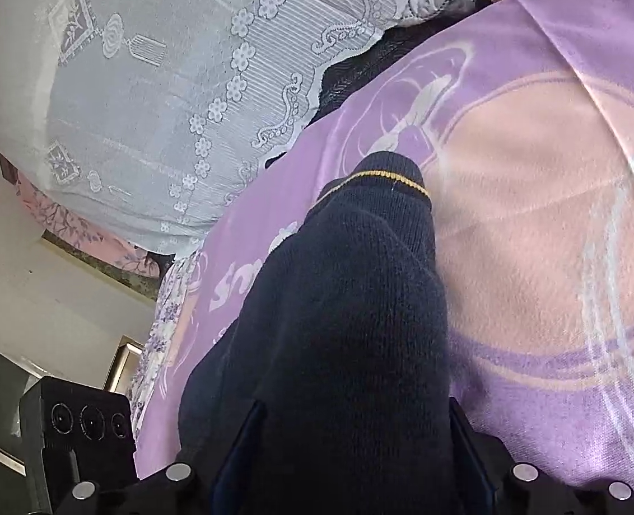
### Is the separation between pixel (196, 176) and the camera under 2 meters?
yes

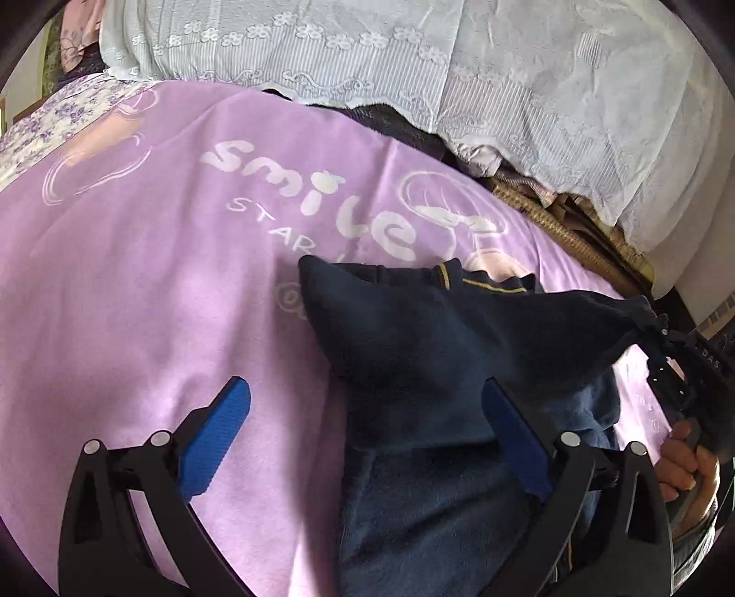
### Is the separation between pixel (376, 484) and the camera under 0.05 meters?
no

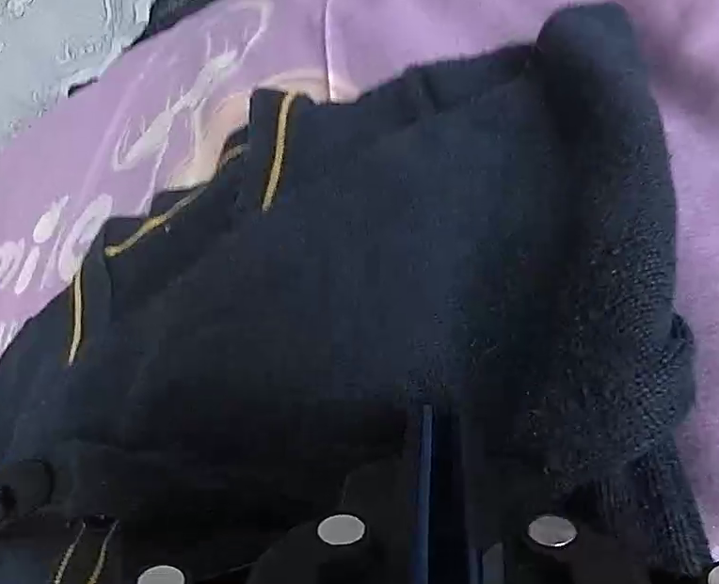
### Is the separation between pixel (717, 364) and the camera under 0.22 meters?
yes

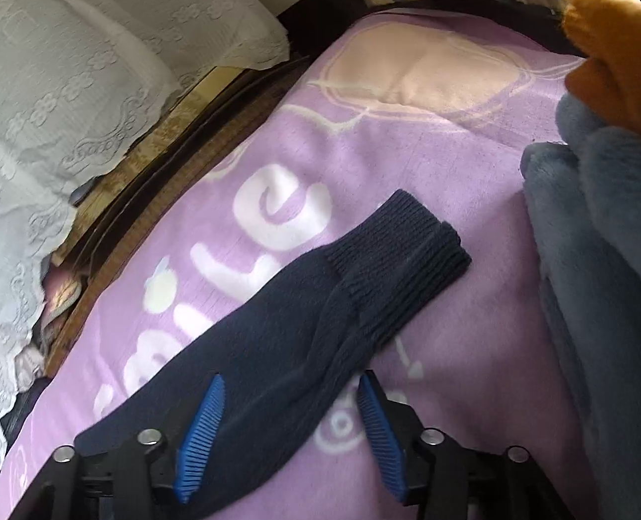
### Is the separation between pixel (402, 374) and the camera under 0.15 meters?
yes

